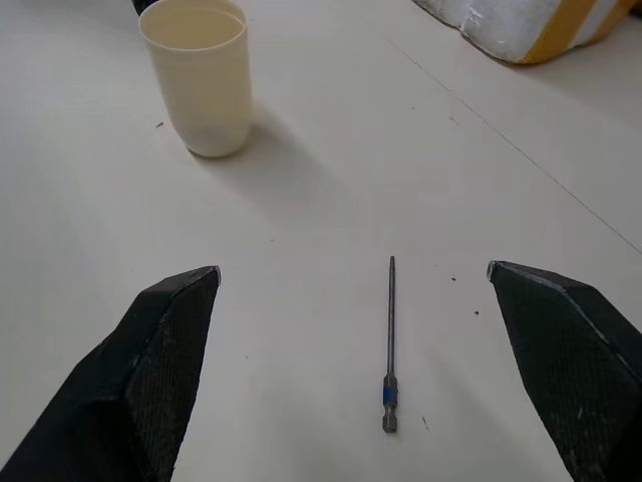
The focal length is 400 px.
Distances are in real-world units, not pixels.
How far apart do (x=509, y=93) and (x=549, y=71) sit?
0.212 feet

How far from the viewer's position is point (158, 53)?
217 millimetres

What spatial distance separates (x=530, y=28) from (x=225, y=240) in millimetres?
318

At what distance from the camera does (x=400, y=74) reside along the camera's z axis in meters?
0.356

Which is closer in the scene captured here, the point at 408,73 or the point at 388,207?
the point at 388,207

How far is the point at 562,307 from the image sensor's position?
7.4 centimetres

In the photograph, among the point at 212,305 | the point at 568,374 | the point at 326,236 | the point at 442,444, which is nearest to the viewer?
the point at 568,374

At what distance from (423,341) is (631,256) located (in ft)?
0.553

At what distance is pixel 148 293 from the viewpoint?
77 mm

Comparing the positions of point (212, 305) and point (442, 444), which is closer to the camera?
point (212, 305)

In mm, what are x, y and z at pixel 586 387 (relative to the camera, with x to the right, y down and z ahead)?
(46, 25, 66)

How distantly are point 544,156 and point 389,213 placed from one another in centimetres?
14.9

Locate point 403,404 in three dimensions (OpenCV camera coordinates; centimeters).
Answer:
(4.4, 8.2, 19.8)

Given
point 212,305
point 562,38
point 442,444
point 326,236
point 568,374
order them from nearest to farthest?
point 568,374 < point 212,305 < point 442,444 < point 326,236 < point 562,38

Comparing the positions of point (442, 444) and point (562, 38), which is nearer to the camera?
point (442, 444)

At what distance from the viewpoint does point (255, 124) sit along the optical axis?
11.91 inches

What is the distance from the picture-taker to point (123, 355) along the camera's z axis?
0.062 metres

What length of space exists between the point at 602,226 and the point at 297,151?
0.737 feet

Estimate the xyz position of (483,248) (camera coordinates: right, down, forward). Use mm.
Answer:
(109, 5, 257)

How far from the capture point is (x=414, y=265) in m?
0.245

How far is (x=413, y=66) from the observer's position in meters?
0.365

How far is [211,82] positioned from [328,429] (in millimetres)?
199

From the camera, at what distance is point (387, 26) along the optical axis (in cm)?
40.1
